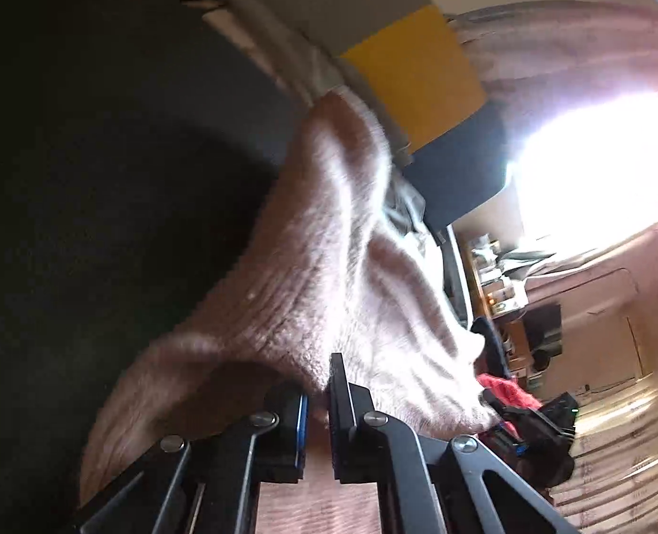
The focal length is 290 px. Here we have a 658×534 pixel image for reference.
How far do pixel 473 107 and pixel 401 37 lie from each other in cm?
33.1

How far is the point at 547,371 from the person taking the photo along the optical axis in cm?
226.4

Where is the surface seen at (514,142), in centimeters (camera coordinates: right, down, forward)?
(69.5, -47.1, 85.8)

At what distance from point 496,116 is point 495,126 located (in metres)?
0.040

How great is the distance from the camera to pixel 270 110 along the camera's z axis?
24.5 cm

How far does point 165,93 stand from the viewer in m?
0.143

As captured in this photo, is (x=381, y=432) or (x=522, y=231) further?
(x=522, y=231)

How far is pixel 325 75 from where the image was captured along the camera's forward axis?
1.814ft

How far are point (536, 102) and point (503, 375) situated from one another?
91.2 centimetres

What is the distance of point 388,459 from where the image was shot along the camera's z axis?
0.059m

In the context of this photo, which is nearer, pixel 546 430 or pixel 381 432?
pixel 381 432

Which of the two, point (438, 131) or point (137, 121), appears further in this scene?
point (438, 131)

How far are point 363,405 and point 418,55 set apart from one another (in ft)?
2.899

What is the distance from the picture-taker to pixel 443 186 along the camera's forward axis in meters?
0.951

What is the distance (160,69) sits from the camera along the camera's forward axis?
0.468ft

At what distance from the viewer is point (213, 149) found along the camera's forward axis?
165 millimetres

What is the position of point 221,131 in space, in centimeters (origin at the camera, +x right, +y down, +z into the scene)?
(-7.3, -9.5, 17.7)

